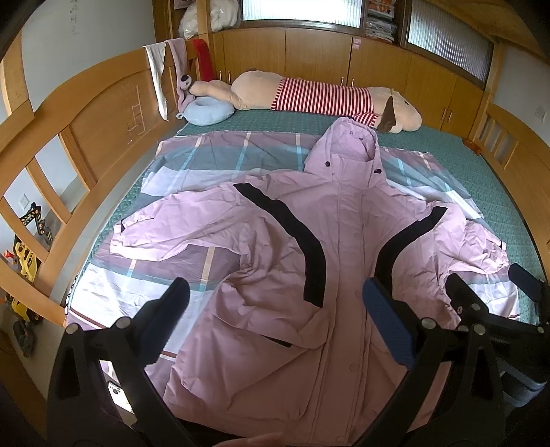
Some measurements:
Work out how far point <142, 195> is from the camera's viewpoint.
Approximately 58.5 cm.
How far away from the viewer does point <245, 198> sit?
Approximately 52.4 cm.
Please determine whether point <271, 208> is closer to the camera than point <226, 279>.
No.
